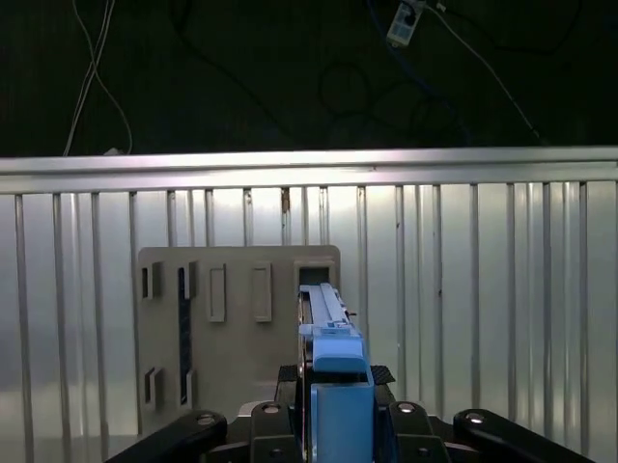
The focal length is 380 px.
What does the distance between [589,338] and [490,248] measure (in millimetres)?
147

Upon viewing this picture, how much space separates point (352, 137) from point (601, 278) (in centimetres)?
92.6

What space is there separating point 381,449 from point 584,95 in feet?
5.073

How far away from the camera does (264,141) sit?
1241 mm

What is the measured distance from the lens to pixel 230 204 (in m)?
0.401

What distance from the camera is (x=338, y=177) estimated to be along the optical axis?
402 mm

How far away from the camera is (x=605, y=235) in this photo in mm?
407

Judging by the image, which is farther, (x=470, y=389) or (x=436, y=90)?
(x=436, y=90)

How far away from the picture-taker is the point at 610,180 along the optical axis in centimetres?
40.6

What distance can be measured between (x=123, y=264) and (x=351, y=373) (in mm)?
342

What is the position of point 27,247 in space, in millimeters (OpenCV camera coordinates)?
(-292, 12, 397)

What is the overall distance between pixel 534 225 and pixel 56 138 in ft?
4.495

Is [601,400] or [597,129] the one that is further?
[597,129]

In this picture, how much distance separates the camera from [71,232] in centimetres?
39.8

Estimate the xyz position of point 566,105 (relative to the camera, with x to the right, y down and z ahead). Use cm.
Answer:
(86.0, -43.1, 125.5)

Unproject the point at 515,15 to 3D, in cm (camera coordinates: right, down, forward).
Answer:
(68.2, -72.0, 123.9)

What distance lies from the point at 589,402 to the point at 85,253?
22.11 inches

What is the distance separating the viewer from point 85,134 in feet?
4.038

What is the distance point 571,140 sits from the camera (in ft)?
4.133

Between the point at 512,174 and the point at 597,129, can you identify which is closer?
the point at 512,174

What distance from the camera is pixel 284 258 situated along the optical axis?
1.290 feet
